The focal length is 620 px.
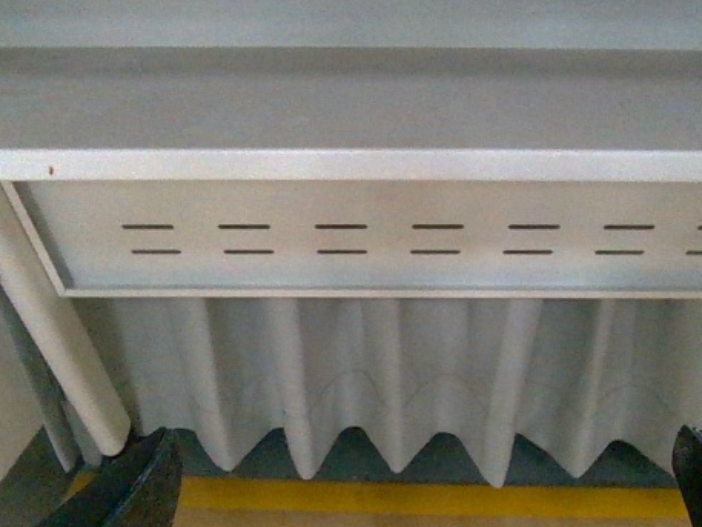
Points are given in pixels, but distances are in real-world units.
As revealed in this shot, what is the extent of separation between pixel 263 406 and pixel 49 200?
0.374m

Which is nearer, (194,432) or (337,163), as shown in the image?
(337,163)

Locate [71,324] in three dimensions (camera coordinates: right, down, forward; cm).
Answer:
(-27.5, 6.1, 60.4)

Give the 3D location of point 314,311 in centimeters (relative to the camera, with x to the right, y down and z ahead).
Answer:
(-4.2, 5.5, 70.6)

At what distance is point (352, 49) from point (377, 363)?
0.358m

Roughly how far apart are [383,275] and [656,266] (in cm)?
26.2

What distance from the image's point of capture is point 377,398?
76.5cm

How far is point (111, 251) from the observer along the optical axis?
1.889 ft

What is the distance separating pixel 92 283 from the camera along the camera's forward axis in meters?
0.598

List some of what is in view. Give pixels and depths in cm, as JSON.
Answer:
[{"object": "white table leg", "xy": [34, 312], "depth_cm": 56.1}]

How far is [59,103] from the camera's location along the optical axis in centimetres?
44.5

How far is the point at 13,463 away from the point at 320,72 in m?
0.548

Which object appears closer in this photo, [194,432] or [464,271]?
[464,271]

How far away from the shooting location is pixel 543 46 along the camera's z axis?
1.623 ft

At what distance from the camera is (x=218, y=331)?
0.708m

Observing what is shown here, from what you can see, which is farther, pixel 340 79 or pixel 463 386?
pixel 463 386

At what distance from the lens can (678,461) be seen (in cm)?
9.4

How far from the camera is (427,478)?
0.781m
